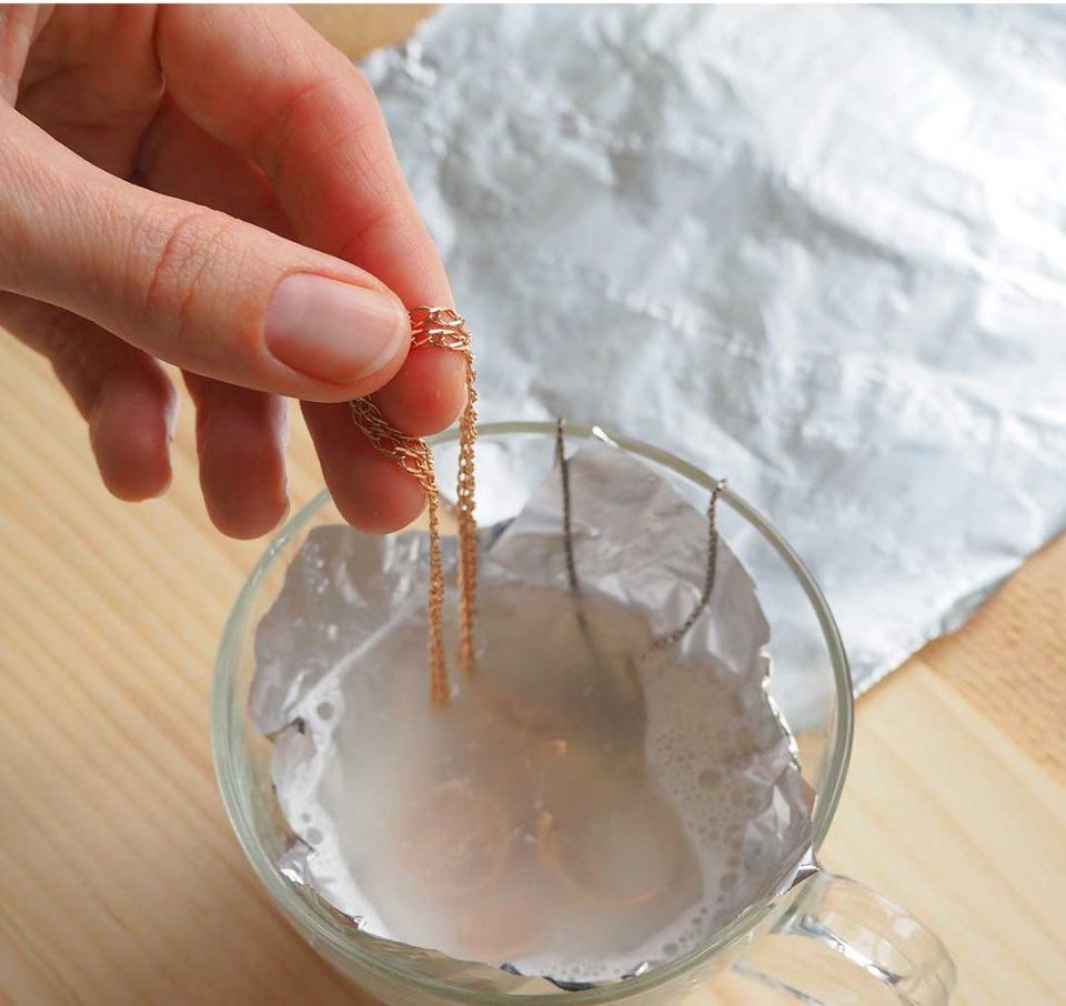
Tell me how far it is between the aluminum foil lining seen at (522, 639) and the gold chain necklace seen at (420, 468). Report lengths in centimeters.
About 4.0 centimeters apart.
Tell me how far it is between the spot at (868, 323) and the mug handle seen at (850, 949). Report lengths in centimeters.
About 14.9 centimeters apart.
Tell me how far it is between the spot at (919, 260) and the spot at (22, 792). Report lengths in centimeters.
About 19.5 centimeters apart.
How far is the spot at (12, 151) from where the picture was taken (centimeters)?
I'd say 25.4 centimeters.
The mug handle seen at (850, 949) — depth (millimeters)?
Roughly 266 millimeters.
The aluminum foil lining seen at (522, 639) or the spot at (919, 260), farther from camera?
It would be the spot at (919, 260).
